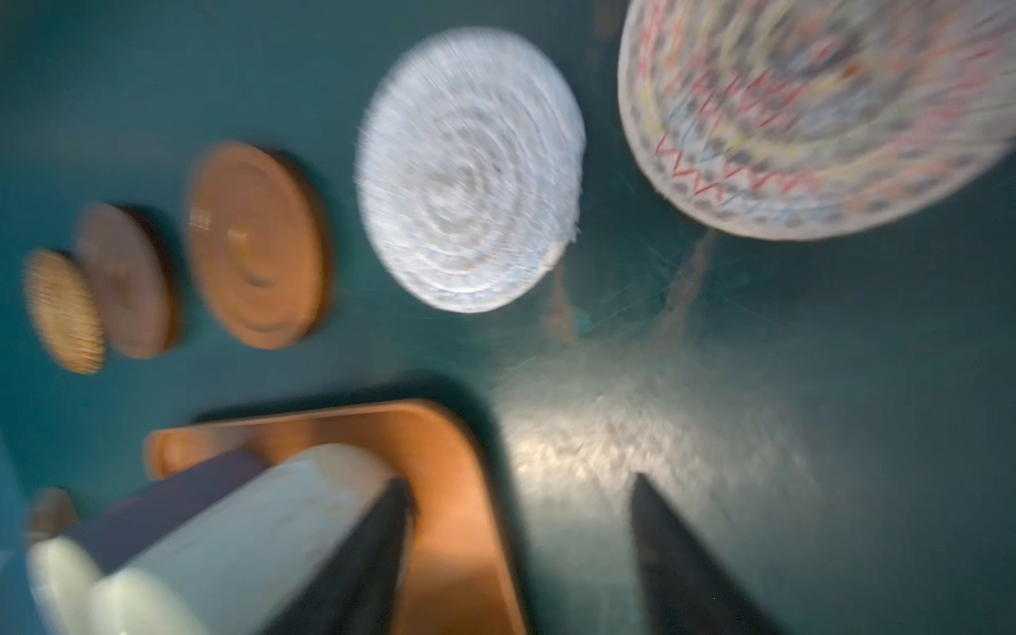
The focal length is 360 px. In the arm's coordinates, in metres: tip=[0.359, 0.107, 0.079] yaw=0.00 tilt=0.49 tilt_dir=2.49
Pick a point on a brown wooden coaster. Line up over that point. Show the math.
Brown wooden coaster: pixel (118, 252)
Where the gripper would land: (566, 389)
Gap right in the image: about -0.331 m
Gap up in the image: about 0.048 m
Image right, in the arm's axes = (cos(yaw), sin(yaw)) = (cos(0.00), sin(0.00)) = (1.000, 0.000)
Image up, in the arm's axes = (-sin(yaw), cos(yaw)) = (0.000, 1.000)
Move = gap right * image right + gap up * image up = -0.331 * (1.000, 0.000) + 0.048 * (0.000, 1.000) = (-0.331, 0.048) m
Target = tip + move = (0.359, 0.107) + (-0.331, 0.048) = (0.028, 0.155) m
Length of the move = sqrt((-0.331)^2 + 0.048^2) = 0.334 m
Lined up to begin with (within 0.02 m)? 0.334 >= 0.02, so no
